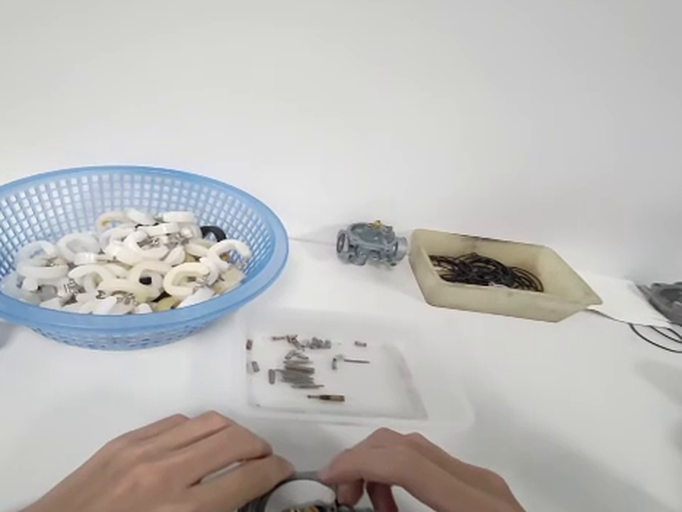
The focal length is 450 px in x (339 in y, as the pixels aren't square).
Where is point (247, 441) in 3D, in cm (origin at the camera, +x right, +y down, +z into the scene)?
(-5.2, 12.8, 25.5)

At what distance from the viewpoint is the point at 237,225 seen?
0.473m

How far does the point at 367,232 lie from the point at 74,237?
32.2 cm

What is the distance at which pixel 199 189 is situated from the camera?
18.69 inches

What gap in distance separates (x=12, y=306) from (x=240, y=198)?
0.829 feet

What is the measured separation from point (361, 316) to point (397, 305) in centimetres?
5.4

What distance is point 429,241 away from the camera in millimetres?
602

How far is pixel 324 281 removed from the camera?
524mm

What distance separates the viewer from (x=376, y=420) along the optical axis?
388mm

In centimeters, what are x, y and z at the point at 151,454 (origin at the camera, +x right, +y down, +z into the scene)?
(-9.6, 12.9, 23.1)

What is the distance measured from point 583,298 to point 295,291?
0.998 feet

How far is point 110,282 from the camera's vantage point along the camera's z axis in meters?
0.360

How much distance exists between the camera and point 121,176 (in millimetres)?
455

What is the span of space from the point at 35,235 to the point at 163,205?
0.454 feet

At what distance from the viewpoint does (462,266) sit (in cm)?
60.0

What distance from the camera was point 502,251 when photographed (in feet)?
2.060

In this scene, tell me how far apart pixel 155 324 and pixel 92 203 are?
0.246 metres

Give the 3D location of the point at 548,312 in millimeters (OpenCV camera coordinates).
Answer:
(212, 73, 555)
